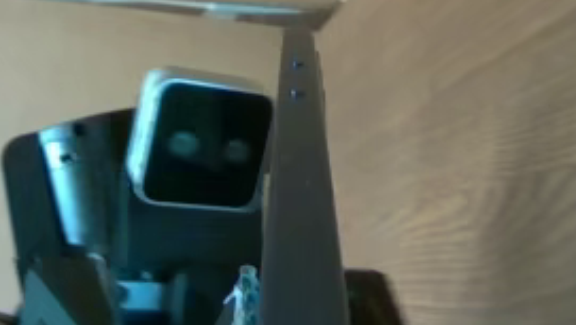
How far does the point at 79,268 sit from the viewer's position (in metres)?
0.201

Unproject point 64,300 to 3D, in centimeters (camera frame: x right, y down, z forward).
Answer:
(-5.7, 3.5, 18.6)

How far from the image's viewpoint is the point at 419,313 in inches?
22.47

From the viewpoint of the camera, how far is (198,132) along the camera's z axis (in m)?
0.231

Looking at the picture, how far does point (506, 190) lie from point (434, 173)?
0.335ft

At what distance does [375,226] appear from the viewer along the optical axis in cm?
66.5

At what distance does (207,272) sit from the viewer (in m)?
0.236

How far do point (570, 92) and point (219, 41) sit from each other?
674mm

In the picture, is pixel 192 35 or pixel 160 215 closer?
pixel 160 215

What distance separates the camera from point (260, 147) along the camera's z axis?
0.238m

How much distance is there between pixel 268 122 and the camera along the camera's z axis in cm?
23.7

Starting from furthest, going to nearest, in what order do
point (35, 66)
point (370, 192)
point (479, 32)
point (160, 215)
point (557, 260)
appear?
point (35, 66) → point (370, 192) → point (479, 32) → point (557, 260) → point (160, 215)

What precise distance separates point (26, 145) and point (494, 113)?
0.998 ft

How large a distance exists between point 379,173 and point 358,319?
0.583 metres

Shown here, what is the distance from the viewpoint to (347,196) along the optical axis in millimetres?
746

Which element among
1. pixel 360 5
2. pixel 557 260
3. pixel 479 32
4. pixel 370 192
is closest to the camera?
pixel 557 260

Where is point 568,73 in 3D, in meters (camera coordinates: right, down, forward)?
(0.165, -0.052, 0.392)

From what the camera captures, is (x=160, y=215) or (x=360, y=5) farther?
(x=360, y=5)

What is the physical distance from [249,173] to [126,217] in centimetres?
4.3

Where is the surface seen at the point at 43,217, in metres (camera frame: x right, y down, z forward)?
(-0.102, 0.022, 0.301)

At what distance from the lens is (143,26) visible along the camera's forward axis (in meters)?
0.950

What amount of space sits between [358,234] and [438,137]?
7.51 inches

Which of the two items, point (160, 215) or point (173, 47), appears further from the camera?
point (173, 47)
